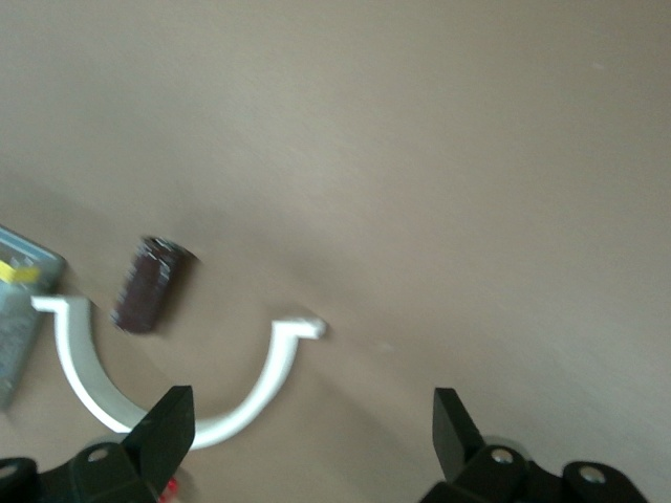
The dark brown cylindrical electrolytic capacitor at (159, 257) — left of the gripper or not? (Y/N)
Y
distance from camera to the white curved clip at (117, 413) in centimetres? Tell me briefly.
Somewhere near 27.5cm.
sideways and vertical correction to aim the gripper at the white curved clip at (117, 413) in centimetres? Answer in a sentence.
Move 14.0cm to the left and 5.5cm down.
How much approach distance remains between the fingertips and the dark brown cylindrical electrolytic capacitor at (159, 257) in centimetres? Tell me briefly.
Looks like 10.4cm.
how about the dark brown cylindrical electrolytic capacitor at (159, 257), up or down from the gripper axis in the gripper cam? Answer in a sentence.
That's a move up.
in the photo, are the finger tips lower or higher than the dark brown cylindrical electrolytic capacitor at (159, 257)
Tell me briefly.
The finger tips are lower in the photo.
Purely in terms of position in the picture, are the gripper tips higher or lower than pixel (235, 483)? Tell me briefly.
In the picture, the gripper tips appear higher than pixel (235, 483).
